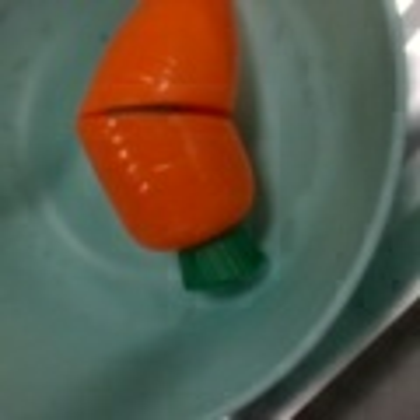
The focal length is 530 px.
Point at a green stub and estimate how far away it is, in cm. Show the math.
Pixel: (222, 264)
Opposite edges: (188, 282), (261, 250)
Size in pixels = sqrt((261 - 188)^2 + (282 - 250)^2) = 80 px
Physical size ≈ 1.9 cm
Depth = focal length * physical size / size in pixels = 530 * 1.9 / 80 = 12.6 cm
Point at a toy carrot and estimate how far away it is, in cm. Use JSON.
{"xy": [166, 141], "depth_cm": 11.2}
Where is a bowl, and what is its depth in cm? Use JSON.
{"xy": [71, 334], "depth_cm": 13.8}
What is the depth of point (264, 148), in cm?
13.9
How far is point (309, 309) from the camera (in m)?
0.098
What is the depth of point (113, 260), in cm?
14.9
